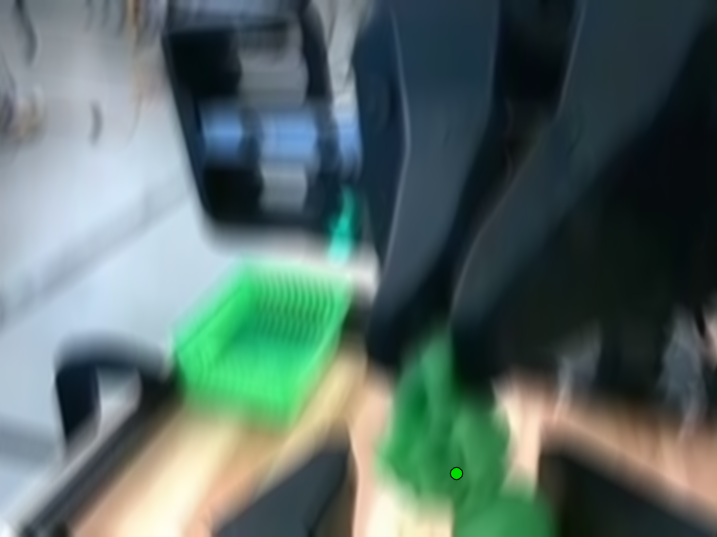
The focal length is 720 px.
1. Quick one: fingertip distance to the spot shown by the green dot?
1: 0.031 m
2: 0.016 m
2
